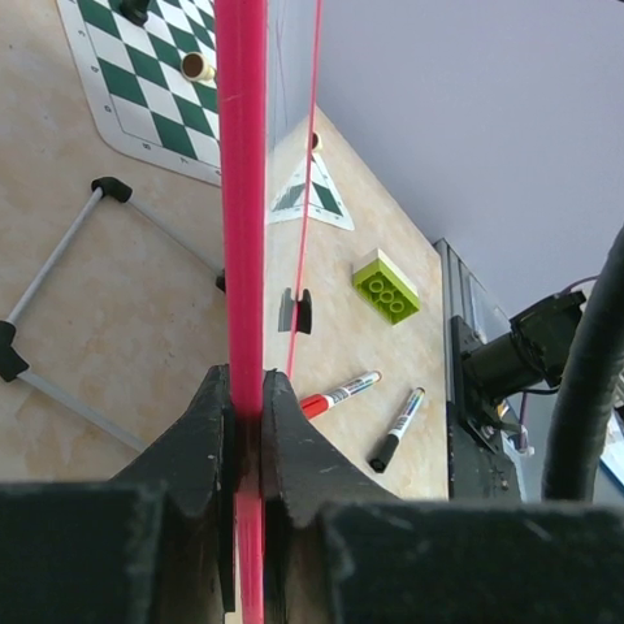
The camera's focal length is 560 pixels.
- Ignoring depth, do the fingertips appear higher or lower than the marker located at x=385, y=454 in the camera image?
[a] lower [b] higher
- b
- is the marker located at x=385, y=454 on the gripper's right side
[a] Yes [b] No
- a
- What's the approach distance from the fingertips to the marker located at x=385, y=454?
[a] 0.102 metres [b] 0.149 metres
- a
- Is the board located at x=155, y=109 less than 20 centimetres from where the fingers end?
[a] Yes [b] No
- b
